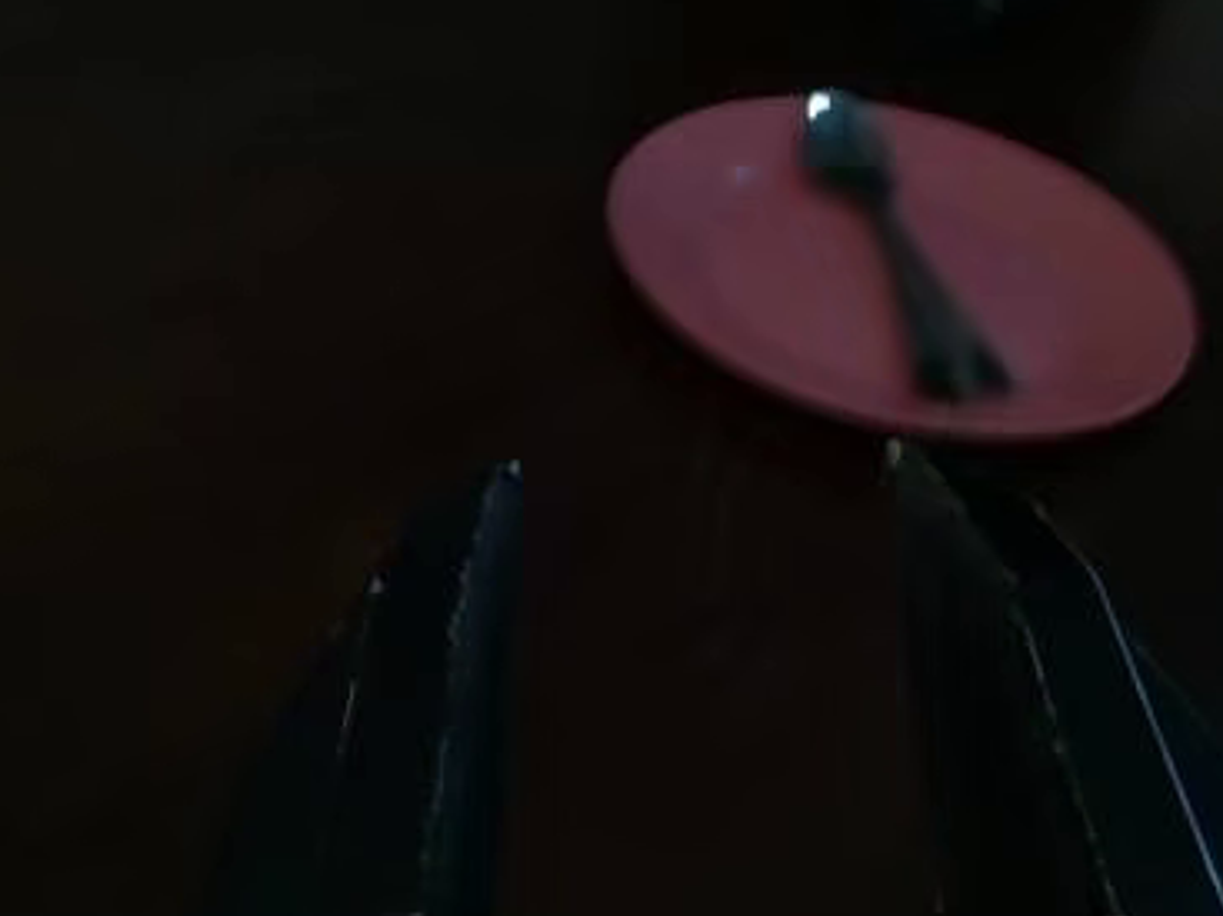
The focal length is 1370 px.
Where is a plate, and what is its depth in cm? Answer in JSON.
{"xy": [744, 251], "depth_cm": 50.7}
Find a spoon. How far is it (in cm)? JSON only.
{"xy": [958, 368], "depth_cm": 45.6}
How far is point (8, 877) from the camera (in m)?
0.289
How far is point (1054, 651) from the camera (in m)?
0.080
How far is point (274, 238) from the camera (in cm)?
47.3
